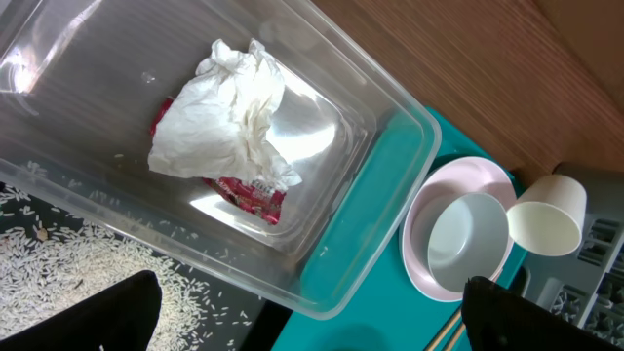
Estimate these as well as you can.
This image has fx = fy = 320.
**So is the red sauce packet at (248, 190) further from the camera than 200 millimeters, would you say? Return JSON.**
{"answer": true}

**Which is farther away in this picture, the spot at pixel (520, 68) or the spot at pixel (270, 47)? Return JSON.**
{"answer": "spot at pixel (520, 68)"}

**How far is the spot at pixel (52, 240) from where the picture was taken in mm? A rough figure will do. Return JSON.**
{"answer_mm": 265}

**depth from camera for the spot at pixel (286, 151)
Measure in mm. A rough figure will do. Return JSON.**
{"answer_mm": 321}

